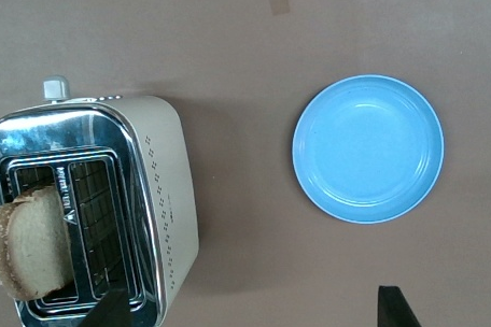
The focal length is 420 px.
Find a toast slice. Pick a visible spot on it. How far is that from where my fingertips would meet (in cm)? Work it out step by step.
Where the fingertips would meet: at (257, 295), depth ≈ 16.4 cm
Toast slice: at (27, 232), depth ≈ 37.6 cm
Ahead = object depth − fingertip depth = 37.6 − 16.4 = 21.2 cm
Right of the fingertips ≈ -22.2 cm
Down from the fingertips ≈ 2.4 cm
Total distance = √(ahead² + right² + down²) = √(21.2² + (-22.2)² + 2.4²) = 30.8 cm
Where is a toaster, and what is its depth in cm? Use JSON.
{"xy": [111, 152], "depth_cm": 38.8}
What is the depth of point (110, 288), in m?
0.419
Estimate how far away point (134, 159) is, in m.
0.392
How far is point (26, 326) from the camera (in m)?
0.416
